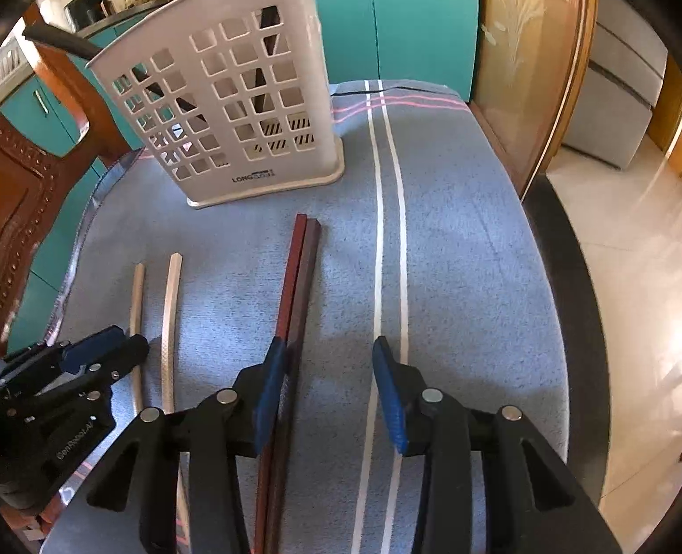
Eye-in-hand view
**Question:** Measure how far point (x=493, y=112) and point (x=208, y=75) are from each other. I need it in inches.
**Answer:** About 42.5 inches.

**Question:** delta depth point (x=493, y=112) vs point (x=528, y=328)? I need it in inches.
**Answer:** About 26.5 inches.

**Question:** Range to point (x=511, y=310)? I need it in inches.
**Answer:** About 4.5 inches.

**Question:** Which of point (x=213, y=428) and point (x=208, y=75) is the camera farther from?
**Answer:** Point (x=208, y=75).

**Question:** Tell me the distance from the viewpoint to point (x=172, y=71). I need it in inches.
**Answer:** About 3.8 inches.

